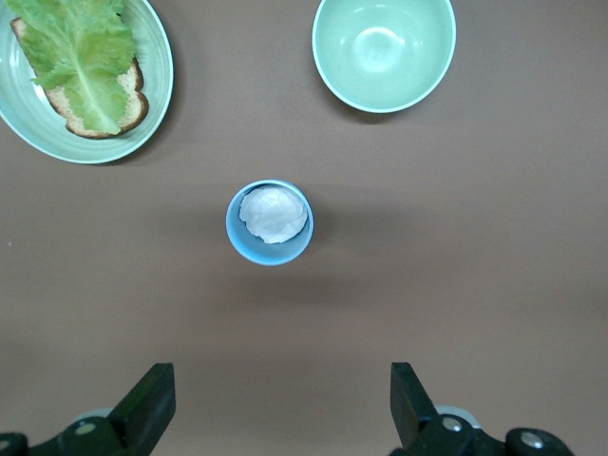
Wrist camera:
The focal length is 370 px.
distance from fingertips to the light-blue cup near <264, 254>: 205 millimeters.
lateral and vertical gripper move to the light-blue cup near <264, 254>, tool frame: Left by 32 millimeters, up by 23 millimeters.
